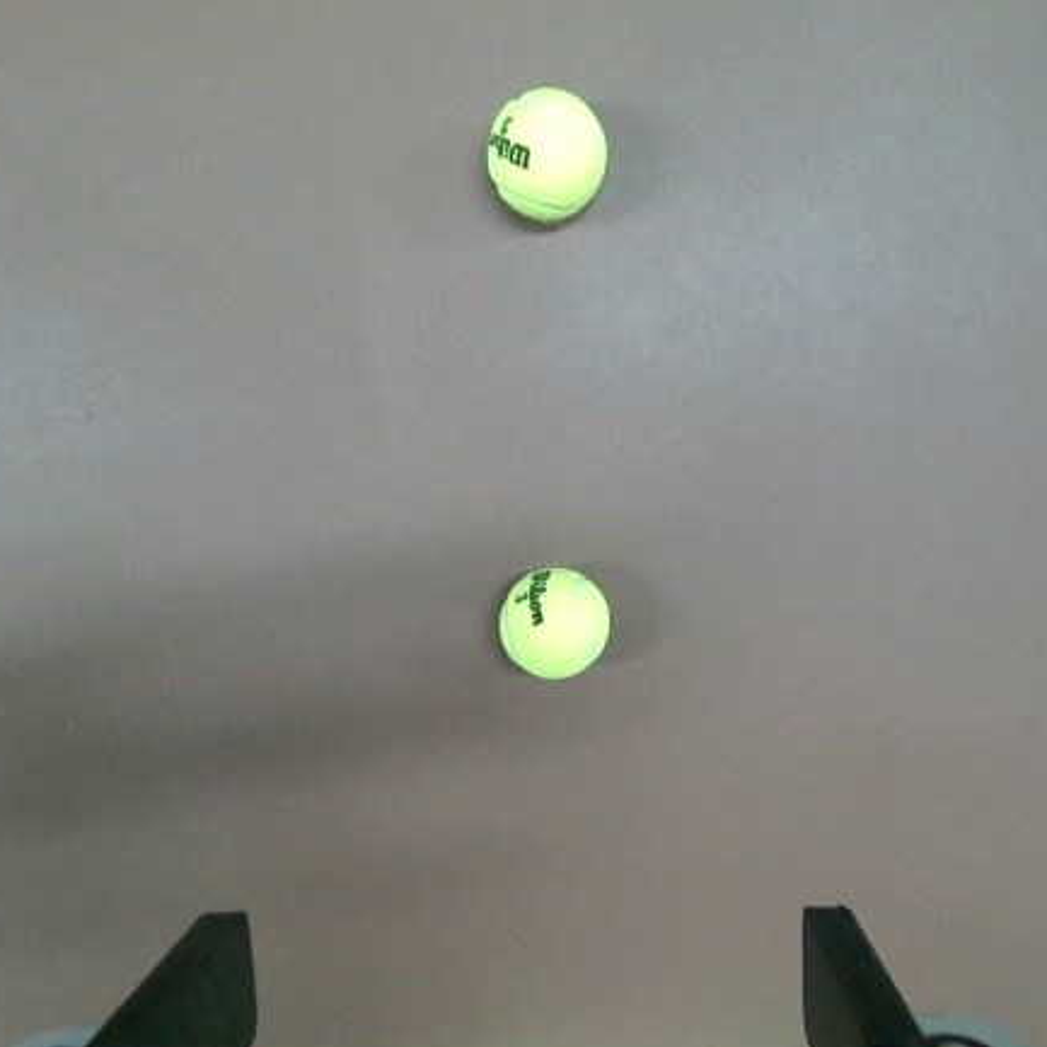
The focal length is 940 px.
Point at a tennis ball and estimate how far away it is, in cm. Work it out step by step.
Location: (545, 139)
Endpoints: (489, 154), (605, 154)
Span in the image = 605 - 489 = 116 px
Real span ≈ 6.5 cm
Depth = focal length * real span / span in the image = 940 * 6.5 / 116 = 52.7 cm
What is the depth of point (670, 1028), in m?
0.69
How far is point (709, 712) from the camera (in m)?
0.64
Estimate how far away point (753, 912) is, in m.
0.67
